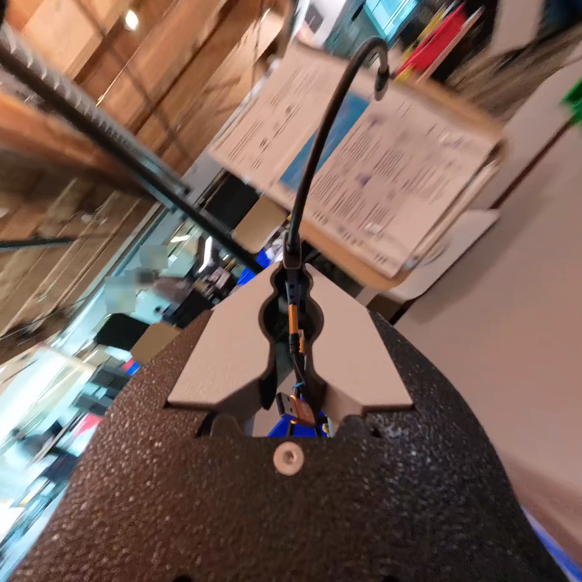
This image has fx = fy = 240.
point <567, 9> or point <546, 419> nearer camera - Point <546, 419>
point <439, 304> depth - 0.43 m
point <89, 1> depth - 2.16 m
